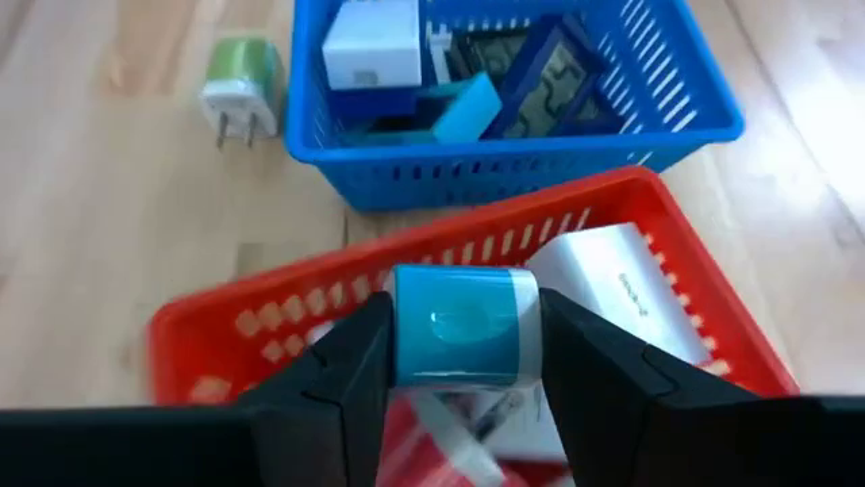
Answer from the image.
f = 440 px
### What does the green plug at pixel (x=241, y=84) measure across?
~35 millimetres

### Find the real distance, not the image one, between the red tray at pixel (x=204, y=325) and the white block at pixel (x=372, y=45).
~108 millimetres

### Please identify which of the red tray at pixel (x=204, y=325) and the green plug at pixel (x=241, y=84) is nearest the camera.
the red tray

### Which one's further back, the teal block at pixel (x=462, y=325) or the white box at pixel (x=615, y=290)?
the white box

